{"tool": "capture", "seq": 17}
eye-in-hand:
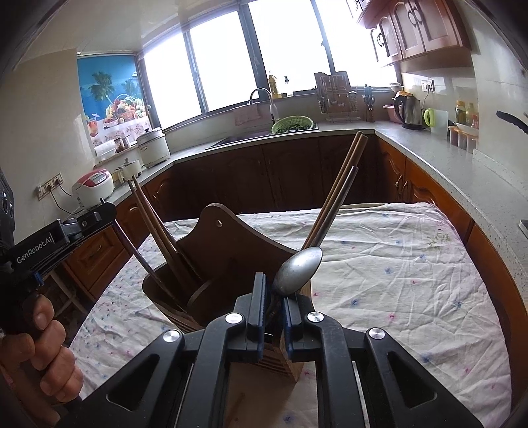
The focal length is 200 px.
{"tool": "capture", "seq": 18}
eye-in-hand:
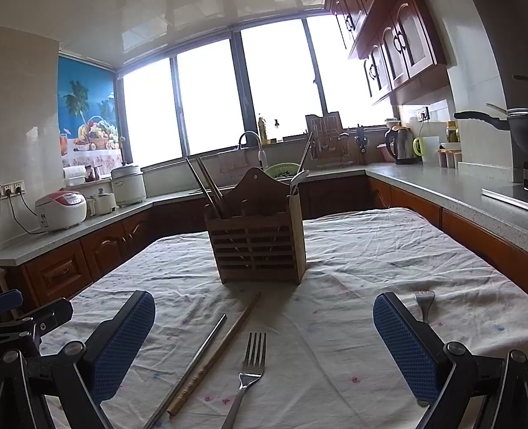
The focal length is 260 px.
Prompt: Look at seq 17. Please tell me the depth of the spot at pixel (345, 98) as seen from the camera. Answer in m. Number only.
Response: 1.206

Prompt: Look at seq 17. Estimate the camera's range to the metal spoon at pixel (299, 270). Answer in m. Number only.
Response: 0.099

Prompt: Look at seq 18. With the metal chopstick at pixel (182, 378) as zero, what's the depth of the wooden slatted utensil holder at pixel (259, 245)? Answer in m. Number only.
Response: 0.186

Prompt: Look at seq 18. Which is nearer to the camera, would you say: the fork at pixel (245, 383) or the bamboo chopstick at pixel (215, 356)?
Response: fork

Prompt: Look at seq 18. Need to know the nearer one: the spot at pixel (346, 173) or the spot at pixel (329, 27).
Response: spot at pixel (346, 173)

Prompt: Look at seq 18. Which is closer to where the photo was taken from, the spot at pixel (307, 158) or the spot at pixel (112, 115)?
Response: spot at pixel (307, 158)

